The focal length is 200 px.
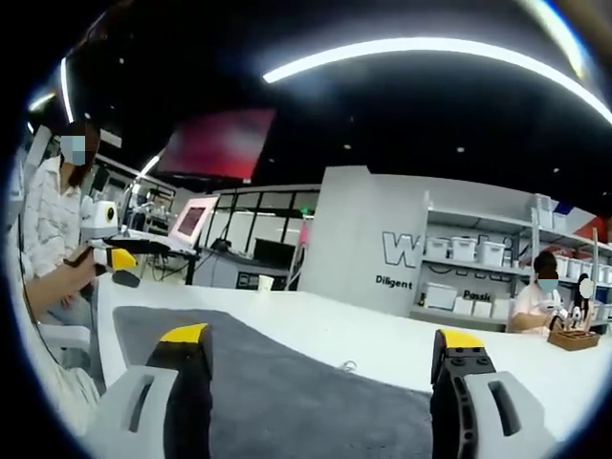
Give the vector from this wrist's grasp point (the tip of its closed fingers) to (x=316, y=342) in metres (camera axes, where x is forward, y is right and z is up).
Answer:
(0.340, -0.017, -0.208)

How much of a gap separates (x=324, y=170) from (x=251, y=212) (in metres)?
2.32

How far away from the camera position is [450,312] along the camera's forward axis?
1781 mm

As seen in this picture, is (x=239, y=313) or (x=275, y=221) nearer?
(x=239, y=313)

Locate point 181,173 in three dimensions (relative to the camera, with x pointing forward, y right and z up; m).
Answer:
(0.719, -0.615, 0.295)

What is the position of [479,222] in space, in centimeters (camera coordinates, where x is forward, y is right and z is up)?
(189.9, 197.6, 20.8)

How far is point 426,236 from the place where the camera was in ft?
8.22

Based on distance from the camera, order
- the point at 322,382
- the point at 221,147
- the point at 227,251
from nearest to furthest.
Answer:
the point at 322,382, the point at 221,147, the point at 227,251

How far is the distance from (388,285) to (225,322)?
260.0cm

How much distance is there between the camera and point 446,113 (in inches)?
64.07

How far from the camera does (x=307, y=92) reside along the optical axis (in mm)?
1933

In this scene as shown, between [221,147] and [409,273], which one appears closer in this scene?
[221,147]

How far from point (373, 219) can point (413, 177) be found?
3.153ft

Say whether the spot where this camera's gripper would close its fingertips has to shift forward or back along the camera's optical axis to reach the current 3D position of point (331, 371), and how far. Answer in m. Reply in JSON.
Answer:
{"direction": "forward", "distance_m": 0.191}

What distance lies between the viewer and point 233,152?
0.70m

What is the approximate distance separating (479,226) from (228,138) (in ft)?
9.26

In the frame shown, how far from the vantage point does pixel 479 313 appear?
1680 mm

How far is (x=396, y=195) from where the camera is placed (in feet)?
9.54

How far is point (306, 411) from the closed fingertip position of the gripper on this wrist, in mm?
177

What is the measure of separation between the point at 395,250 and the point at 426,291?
0.82 m

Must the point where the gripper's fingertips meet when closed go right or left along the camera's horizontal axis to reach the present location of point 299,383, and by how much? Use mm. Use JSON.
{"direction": "left", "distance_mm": 40}

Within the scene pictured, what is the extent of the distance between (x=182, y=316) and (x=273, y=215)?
438.8 centimetres

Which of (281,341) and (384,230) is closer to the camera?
(281,341)

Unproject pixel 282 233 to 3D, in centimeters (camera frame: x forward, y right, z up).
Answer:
(437.1, -78.2, 11.9)

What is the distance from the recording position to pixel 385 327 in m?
0.75

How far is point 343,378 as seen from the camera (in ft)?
0.98

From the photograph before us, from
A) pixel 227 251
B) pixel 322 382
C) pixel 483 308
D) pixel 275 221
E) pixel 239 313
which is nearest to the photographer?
pixel 322 382
